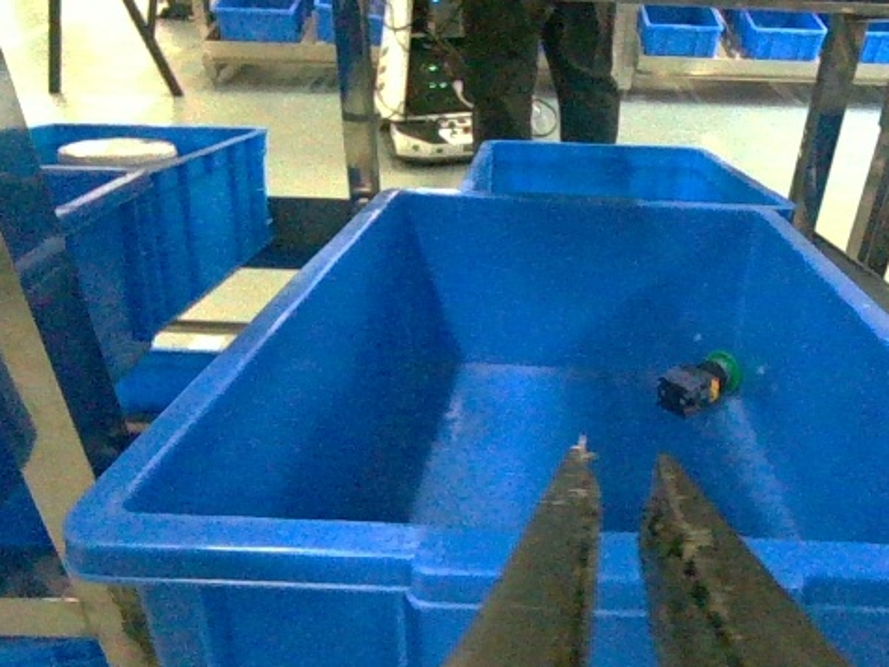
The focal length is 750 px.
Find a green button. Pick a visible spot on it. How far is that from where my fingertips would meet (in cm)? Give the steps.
Where the fingertips would meet: at (612, 471), depth ~ 10.1 cm
Green button: at (701, 382), depth ~ 65.1 cm
Forward = object depth - fingertip depth = 65.1 - 10.1 = 55.0 cm
Right of the fingertips ~ 12.6 cm
Down from the fingertips ~ 4.7 cm
Distance = sqrt(forward**2 + right**2 + down**2) = sqrt(55.0**2 + 12.6**2 + 4.7**2) = 56.6 cm
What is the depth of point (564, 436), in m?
0.623
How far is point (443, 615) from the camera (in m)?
0.240
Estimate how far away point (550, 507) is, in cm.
8.4
